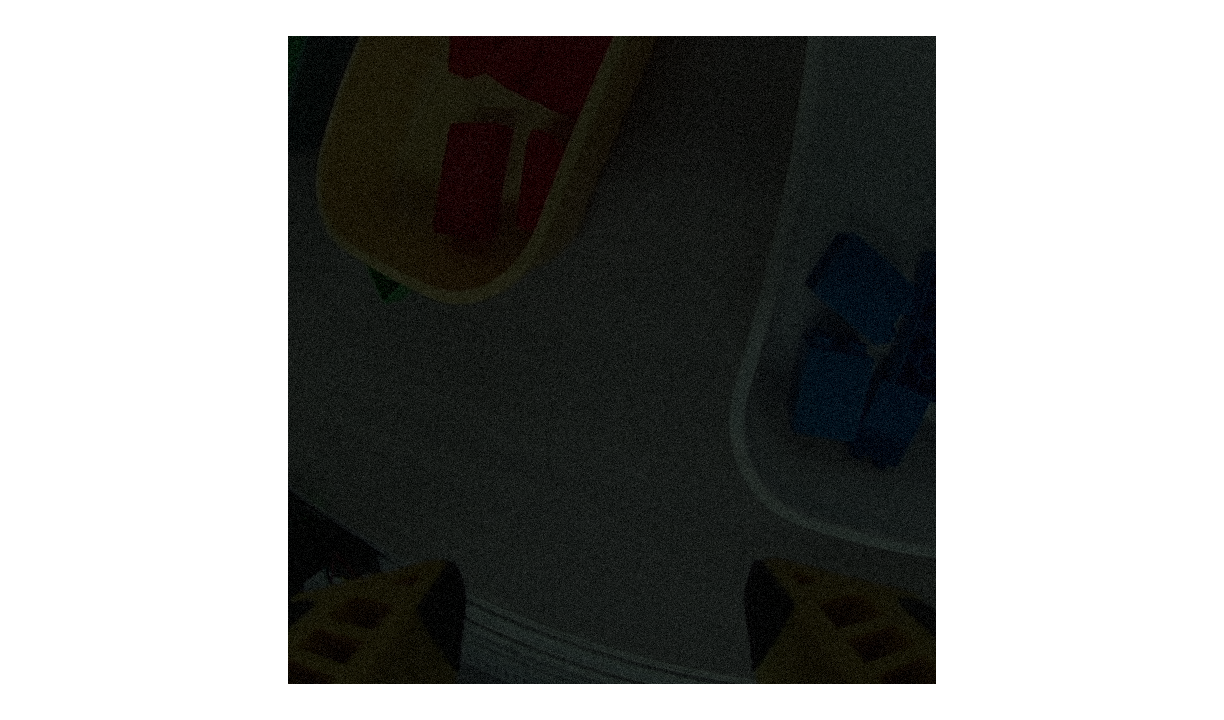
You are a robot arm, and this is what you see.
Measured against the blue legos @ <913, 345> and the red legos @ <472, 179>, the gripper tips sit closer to the blue legos.
